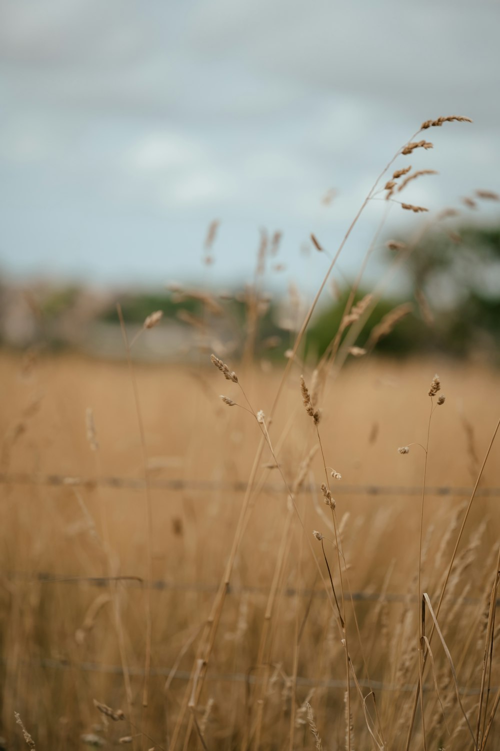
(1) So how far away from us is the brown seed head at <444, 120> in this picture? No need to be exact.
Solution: Somewhere near 45 centimetres.
